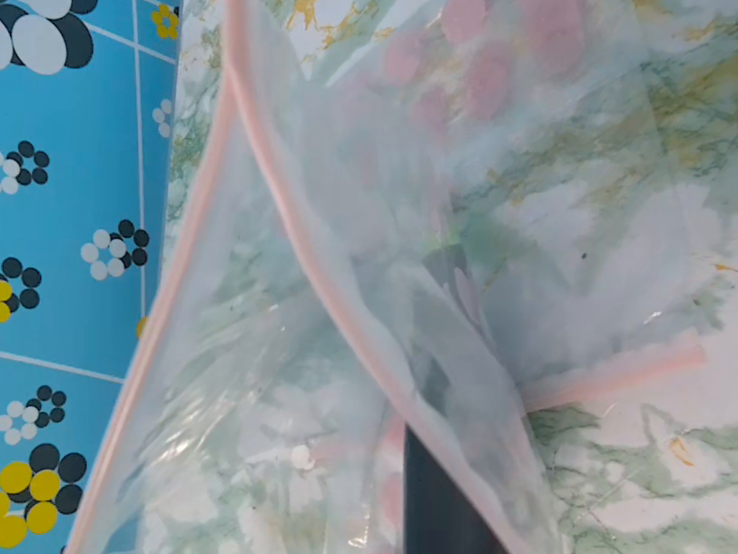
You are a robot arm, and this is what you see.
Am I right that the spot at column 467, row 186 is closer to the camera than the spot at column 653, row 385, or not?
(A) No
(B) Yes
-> (A)
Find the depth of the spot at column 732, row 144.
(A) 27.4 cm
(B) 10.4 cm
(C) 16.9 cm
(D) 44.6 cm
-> (A)
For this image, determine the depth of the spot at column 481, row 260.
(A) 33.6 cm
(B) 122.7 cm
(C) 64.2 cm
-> (A)
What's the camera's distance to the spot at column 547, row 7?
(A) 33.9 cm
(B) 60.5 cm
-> (A)
